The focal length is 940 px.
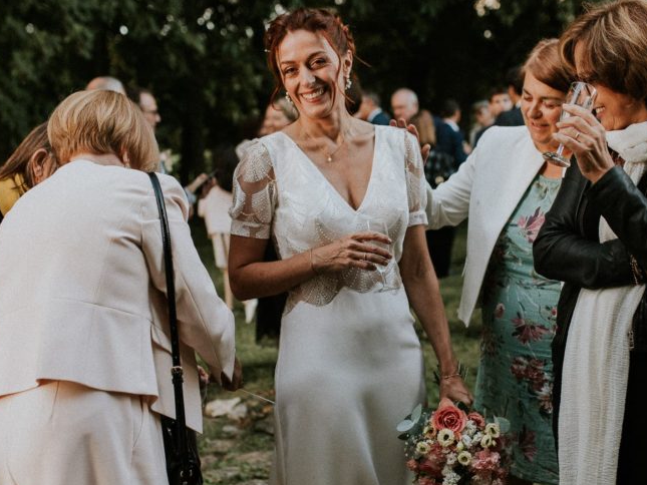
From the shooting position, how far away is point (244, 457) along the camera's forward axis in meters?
6.14

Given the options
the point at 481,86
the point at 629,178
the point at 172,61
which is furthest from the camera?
the point at 481,86

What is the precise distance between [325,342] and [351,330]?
97 mm

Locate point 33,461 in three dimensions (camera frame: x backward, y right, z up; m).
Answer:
(-2.56, -0.79, -0.60)

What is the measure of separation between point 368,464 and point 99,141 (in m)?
1.37

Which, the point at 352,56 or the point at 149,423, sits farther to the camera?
the point at 352,56

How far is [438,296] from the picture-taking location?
11.6 ft

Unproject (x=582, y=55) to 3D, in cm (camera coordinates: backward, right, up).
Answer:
(-274, 75, 54)

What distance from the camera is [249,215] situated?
3.19 meters

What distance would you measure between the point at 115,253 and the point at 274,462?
3.39 feet

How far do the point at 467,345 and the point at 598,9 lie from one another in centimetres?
593

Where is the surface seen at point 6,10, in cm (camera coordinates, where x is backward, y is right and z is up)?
(-1406, -467, 342)

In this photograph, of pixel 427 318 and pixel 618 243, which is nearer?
pixel 618 243

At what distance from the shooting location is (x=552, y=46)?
347cm

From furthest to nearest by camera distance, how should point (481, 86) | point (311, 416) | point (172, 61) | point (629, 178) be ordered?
point (481, 86) > point (172, 61) > point (311, 416) > point (629, 178)

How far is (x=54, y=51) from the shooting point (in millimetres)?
14366

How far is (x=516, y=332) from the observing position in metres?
3.55

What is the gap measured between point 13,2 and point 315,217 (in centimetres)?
1234

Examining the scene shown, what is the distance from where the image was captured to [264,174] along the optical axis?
3.19 meters

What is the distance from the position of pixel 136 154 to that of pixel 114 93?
7.8 inches

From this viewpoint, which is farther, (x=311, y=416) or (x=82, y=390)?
(x=311, y=416)

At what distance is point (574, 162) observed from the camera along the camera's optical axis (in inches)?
124

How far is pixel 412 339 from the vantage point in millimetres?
3309
